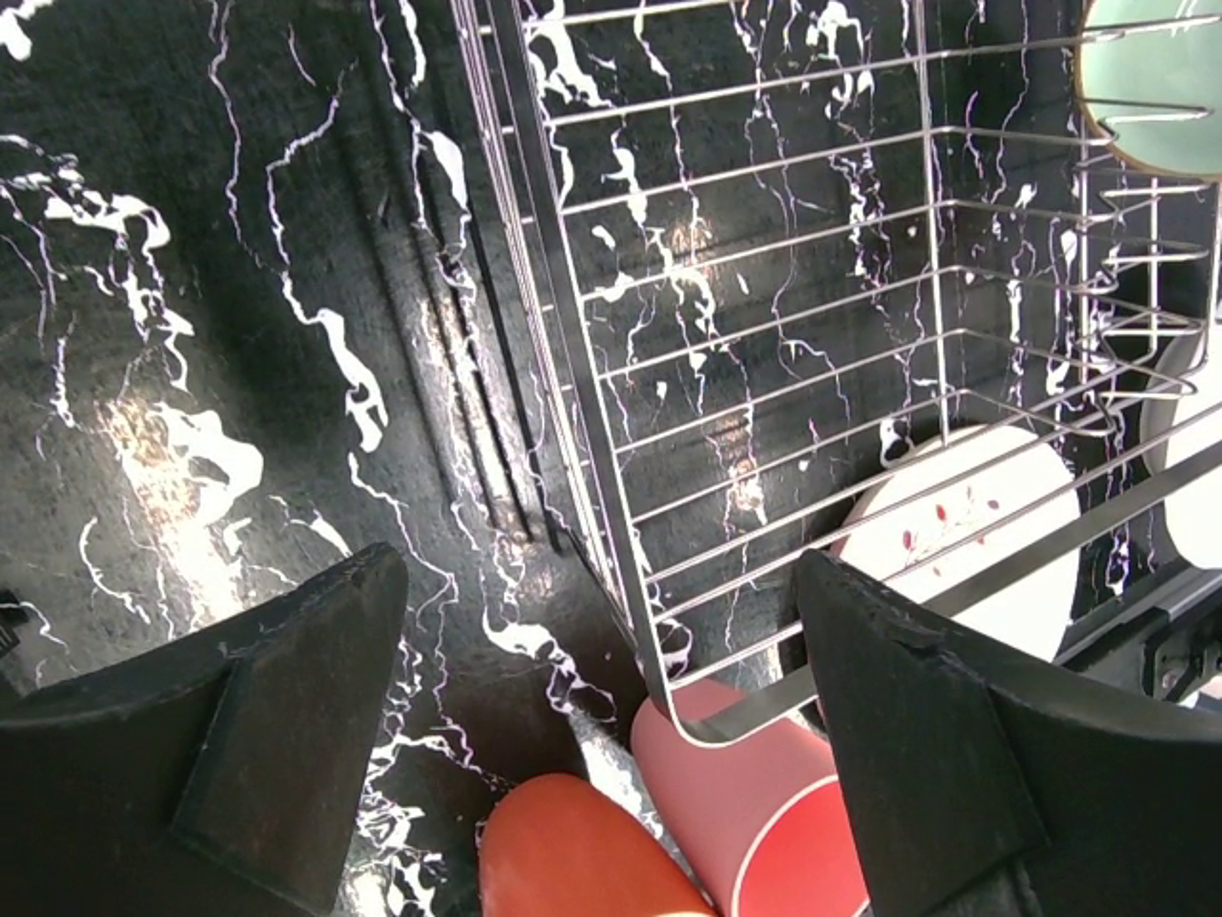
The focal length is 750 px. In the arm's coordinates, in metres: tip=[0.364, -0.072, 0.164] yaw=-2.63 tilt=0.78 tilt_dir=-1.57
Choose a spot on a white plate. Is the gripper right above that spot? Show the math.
White plate: pixel (1024, 616)
Going straight down, the gripper lands at: (432, 441)
Offset right in the image: about 0.354 m
Offset up in the image: about -0.128 m
Image right, in the arm's axes = (cos(yaw), sin(yaw)) = (cos(-2.63), sin(-2.63)) = (-0.872, -0.490)
Image up, in the arm's axes = (-sin(yaw), cos(yaw)) = (0.490, -0.872)
Move = offset right * image right + offset up * image up = 0.354 * (-0.872, -0.490) + (-0.128) * (0.490, -0.872) = (-0.371, -0.062) m
New position = tip + move = (0.364, -0.072) + (-0.371, -0.062) = (-0.007, -0.134) m
Distance to move = sqrt((-0.371)^2 + (-0.062)^2) = 0.376 m
Lined up (within 0.02 m)? 0.376 >= 0.02, so no
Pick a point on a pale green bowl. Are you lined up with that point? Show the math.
Pale green bowl: pixel (1173, 65)
Going straight down, the gripper lands at: (432, 441)
Offset right in the image: about 0.331 m
Offset up in the image: about 0.166 m
Image right, in the arm's axes = (cos(yaw), sin(yaw)) = (cos(-2.63), sin(-2.63)) = (-0.872, -0.490)
Image up, in the arm's axes = (-sin(yaw), cos(yaw)) = (0.490, -0.872)
Move = offset right * image right + offset up * image up = 0.331 * (-0.872, -0.490) + 0.166 * (0.490, -0.872) = (-0.207, -0.307) m
New position = tip + move = (0.364, -0.072) + (-0.207, -0.307) = (0.157, -0.379) m
Distance to move = sqrt((-0.207)^2 + (-0.307)^2) = 0.370 m
Lined up (within 0.02 m)? 0.370 >= 0.02, so no
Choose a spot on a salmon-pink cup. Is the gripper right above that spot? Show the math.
Salmon-pink cup: pixel (753, 812)
Going straight down, the gripper lands at: (432, 441)
Offset right in the image: about 0.088 m
Offset up in the image: about -0.124 m
Image right, in the arm's axes = (cos(yaw), sin(yaw)) = (cos(-2.63), sin(-2.63)) = (-0.872, -0.490)
Image up, in the arm's axes = (-sin(yaw), cos(yaw)) = (0.490, -0.872)
Move = offset right * image right + offset up * image up = 0.088 * (-0.872, -0.490) + (-0.124) * (0.490, -0.872) = (-0.137, 0.065) m
New position = tip + move = (0.364, -0.072) + (-0.137, 0.065) = (0.227, -0.007) m
Distance to move = sqrt((-0.137)^2 + 0.065^2) = 0.152 m
Lined up (within 0.02 m)? 0.152 >= 0.02, so no
